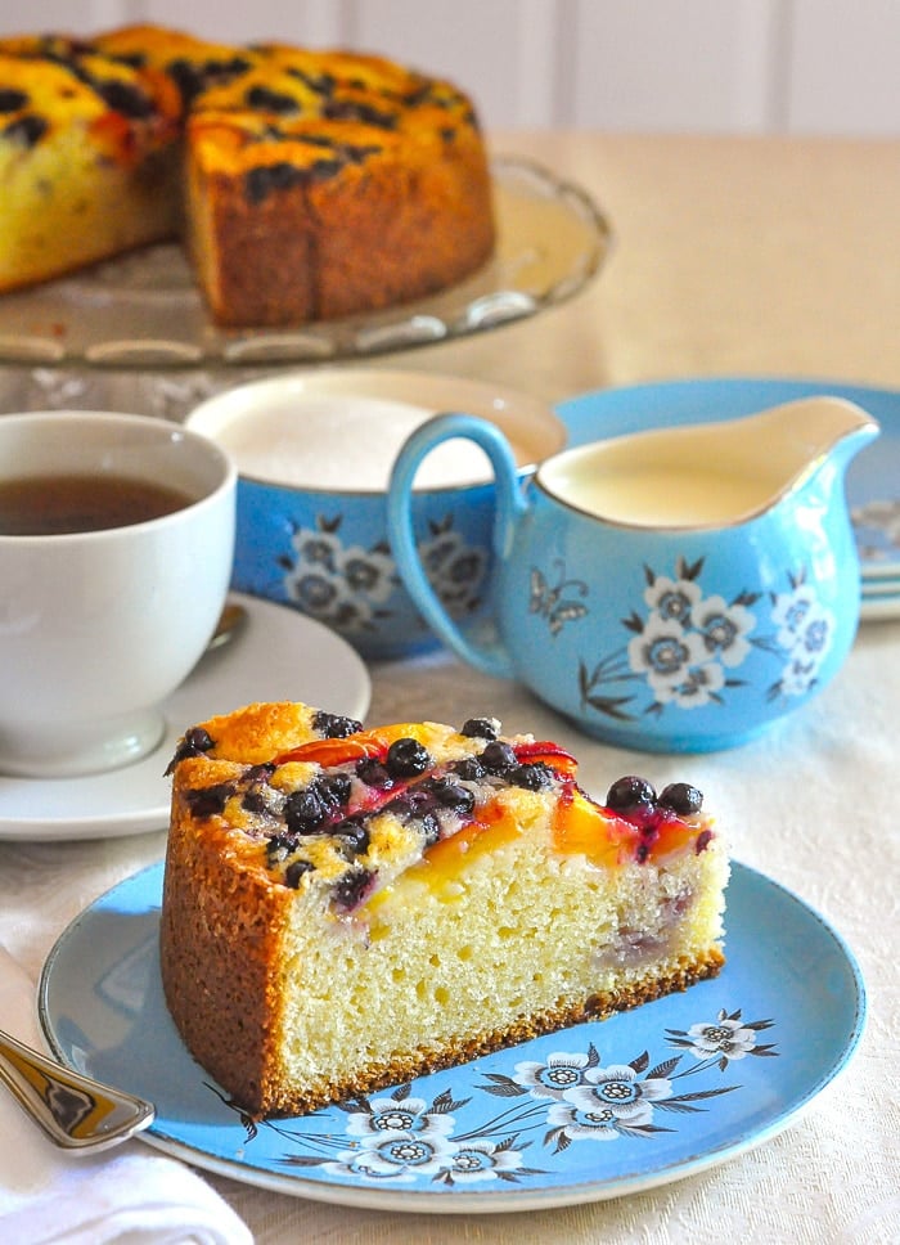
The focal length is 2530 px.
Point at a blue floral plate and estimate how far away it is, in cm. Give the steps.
Location: (508, 1096)
Edge pixels: (71, 1064), (849, 1057)
Size in the image = √((849 − 71)² + (1064 − 1057)²) = 778 px
Actual size ≈ 16.2 cm
Depth = focal length × actual size ÷ size in the image = 2530 × 16.2 ÷ 778 = 52.7 cm
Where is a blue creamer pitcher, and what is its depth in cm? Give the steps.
Location: (666, 571)
Edge pixels: (408, 587), (855, 556)
Size in the image = √((855 − 408)² + (587 − 556)²) = 448 px
Actual size ≈ 11.7 cm
Depth = focal length × actual size ÷ size in the image = 2530 × 11.7 ÷ 448 = 66.1 cm
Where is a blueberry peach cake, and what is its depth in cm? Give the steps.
Location: (412, 900)
Edge pixels: (165, 912), (724, 881)
Size in the image = √((724 − 165)² + (912 − 881)²) = 560 px
Actual size ≈ 12.0 cm
Depth = focal length × actual size ÷ size in the image = 2530 × 12.0 ÷ 560 = 54.2 cm
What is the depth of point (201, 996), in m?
0.532
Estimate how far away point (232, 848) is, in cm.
52.6
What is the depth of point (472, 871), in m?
0.539
